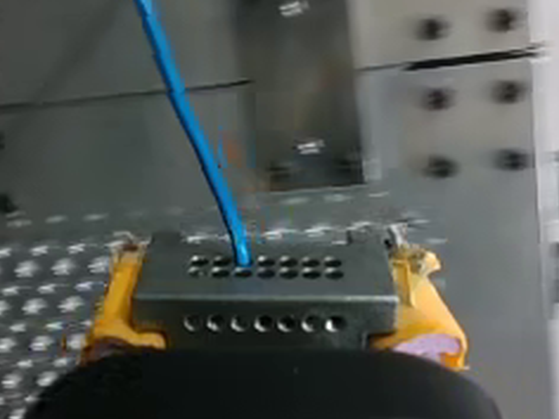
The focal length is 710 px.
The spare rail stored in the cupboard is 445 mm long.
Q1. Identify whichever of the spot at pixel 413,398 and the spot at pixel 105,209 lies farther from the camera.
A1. The more distant is the spot at pixel 105,209.

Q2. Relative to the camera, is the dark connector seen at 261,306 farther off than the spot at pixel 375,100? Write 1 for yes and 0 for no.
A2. 0

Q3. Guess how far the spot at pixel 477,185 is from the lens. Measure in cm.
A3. Around 32.8 cm.

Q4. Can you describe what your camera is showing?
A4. A dark grey block with rows of round holes sits between two yellow-orange gripper fingers, with a blue cable reaching its top and grey metal panels with holes behind it.

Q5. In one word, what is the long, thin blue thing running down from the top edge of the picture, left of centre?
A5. Cable

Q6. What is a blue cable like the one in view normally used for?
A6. Carrying power or signals

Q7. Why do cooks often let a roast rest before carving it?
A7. Resting lets the juices settle back into the meat so less is lost when it is cut.

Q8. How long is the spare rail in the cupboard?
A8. The spare rail is 445 mm long.

